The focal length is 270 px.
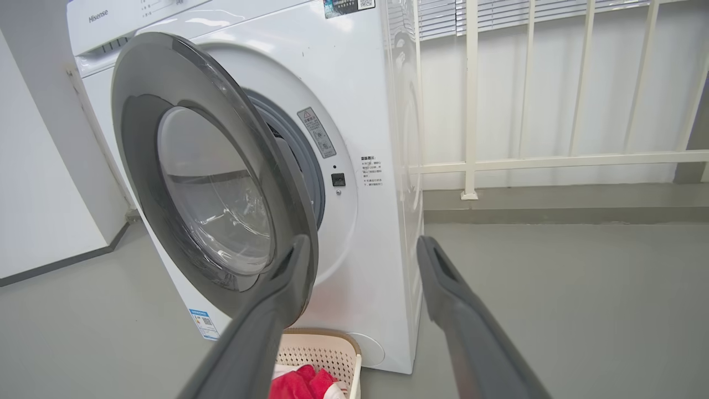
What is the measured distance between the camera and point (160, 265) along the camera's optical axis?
122.7 cm

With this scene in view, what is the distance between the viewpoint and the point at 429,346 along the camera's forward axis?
0.634 metres

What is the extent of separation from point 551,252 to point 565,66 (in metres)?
0.713

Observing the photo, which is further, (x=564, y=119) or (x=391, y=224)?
(x=564, y=119)

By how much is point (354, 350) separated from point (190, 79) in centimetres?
51.2

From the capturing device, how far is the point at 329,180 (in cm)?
45.4

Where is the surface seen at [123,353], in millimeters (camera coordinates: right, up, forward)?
(-662, -455, 777)

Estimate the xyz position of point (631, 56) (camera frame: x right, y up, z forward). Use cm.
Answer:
(104.8, 52.7, 93.0)

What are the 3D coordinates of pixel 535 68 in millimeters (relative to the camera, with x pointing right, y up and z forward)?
(733, 513, 1032)

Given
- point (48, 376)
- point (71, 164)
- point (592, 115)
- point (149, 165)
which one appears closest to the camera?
point (149, 165)

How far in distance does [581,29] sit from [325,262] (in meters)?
1.250

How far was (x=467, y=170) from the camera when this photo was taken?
45.09 inches

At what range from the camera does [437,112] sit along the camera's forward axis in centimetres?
117.5

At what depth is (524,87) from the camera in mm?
1047

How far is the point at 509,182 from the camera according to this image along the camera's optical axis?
4.273 feet

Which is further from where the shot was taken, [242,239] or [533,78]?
[533,78]

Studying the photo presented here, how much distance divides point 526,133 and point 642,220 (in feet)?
1.826

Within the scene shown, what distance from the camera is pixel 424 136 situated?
1225 mm

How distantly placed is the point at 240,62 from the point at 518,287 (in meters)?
0.891

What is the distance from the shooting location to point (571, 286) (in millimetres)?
740

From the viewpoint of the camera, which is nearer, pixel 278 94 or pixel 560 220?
pixel 278 94

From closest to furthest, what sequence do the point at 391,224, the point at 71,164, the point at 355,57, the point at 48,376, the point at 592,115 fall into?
1. the point at 355,57
2. the point at 391,224
3. the point at 48,376
4. the point at 592,115
5. the point at 71,164

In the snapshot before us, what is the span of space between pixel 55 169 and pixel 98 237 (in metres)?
0.377
